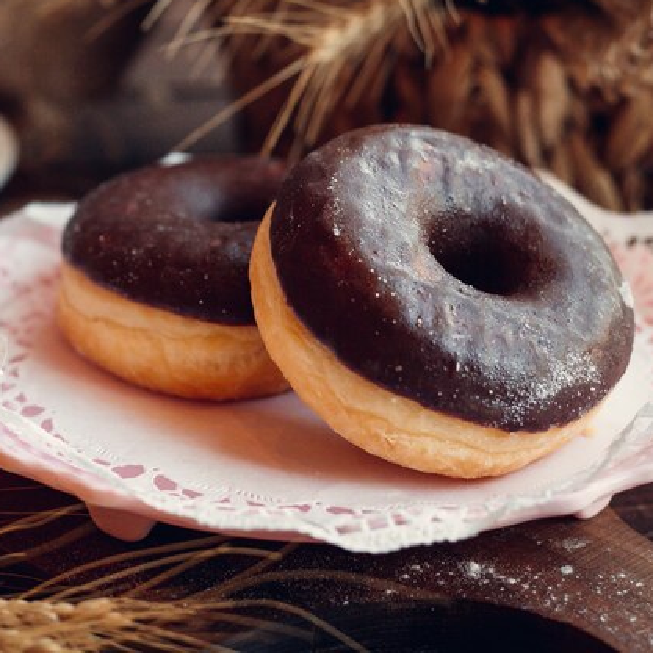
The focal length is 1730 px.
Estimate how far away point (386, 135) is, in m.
0.430
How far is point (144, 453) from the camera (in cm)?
41.0
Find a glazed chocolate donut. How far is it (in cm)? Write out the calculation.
Location: (439, 301)
Edge pixels: (276, 201), (598, 401)
Apparent size = √((598 - 276)² + (401 - 201)²) = 379 px
Actual size ≈ 8.8 cm
Depth = focal length × actual size / apparent size = 1730 × 8.8 / 379 = 40.2 cm
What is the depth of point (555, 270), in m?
0.421
